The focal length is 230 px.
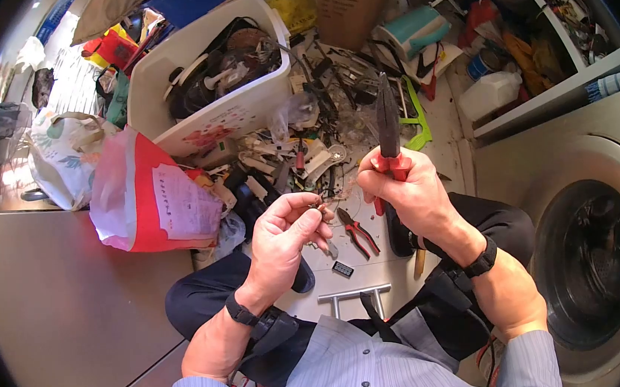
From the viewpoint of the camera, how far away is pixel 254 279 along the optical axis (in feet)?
0.84

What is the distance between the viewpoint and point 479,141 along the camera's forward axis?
0.61 metres

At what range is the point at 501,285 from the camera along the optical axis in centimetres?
19.7

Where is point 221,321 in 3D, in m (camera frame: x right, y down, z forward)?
(-0.124, 0.174, 0.264)

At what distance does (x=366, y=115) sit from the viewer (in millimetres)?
716

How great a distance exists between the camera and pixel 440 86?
722 mm

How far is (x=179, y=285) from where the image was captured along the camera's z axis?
35.0 cm

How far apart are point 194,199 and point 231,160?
27.4 cm

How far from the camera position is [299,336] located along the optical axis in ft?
1.34

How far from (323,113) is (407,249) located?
0.53m

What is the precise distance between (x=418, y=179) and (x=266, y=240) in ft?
0.59

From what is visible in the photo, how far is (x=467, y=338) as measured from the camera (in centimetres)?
27.8

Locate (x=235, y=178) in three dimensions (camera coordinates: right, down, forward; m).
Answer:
(-0.249, -0.053, 0.746)

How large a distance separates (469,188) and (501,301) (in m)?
0.58

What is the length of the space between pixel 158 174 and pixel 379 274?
729 mm

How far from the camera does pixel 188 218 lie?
1.720 ft

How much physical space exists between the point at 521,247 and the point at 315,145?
635 millimetres

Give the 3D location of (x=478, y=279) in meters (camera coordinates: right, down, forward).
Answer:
(0.214, 0.108, 0.218)

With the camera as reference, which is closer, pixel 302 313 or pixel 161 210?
pixel 161 210
